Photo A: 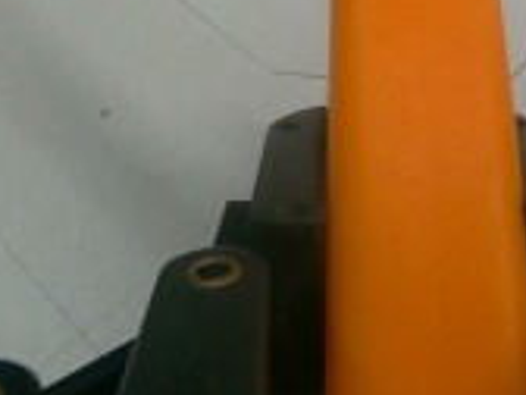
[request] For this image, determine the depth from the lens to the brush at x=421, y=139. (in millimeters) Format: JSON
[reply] {"result_mm": 80}
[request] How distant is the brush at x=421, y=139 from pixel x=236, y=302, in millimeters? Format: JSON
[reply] {"result_mm": 29}
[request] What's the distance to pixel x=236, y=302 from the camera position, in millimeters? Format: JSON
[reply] {"result_mm": 69}
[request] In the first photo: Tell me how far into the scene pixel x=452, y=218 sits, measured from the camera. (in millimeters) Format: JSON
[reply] {"result_mm": 76}
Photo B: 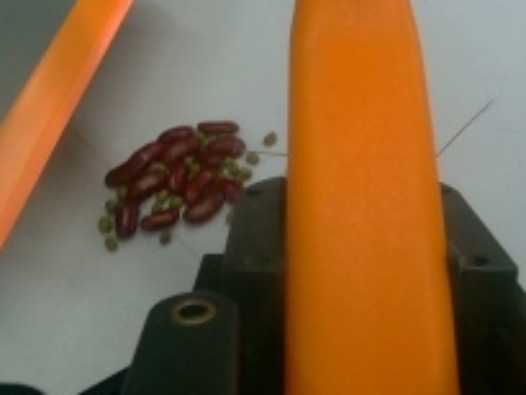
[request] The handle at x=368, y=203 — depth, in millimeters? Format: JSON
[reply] {"result_mm": 82}
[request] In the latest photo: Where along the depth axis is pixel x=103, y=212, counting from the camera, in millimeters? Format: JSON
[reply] {"result_mm": 213}
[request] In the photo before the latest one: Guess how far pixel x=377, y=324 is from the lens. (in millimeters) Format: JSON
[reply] {"result_mm": 74}
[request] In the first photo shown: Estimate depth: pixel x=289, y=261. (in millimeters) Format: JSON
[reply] {"result_mm": 80}
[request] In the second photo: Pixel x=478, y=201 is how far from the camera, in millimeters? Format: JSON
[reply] {"result_mm": 218}
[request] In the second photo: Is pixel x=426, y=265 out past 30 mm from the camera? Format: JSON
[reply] {"result": true}
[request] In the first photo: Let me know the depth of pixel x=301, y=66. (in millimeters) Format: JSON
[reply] {"result_mm": 221}
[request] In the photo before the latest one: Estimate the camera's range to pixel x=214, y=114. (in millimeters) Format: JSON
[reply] {"result_mm": 212}
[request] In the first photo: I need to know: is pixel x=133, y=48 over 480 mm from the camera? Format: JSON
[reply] {"result": false}
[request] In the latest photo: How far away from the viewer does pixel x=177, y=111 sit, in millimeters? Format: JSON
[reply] {"result_mm": 243}
